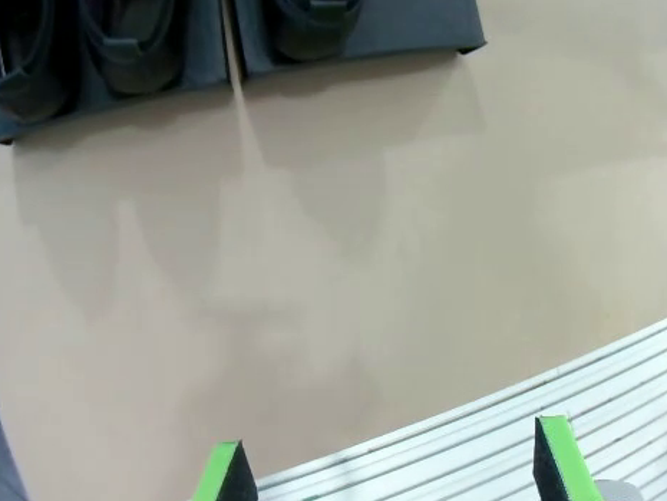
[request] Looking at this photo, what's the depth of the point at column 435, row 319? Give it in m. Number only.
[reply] 0.457
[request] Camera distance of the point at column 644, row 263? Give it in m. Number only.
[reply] 0.495
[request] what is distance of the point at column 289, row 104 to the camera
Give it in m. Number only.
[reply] 0.468
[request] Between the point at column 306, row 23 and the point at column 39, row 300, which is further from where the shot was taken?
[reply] point at column 39, row 300
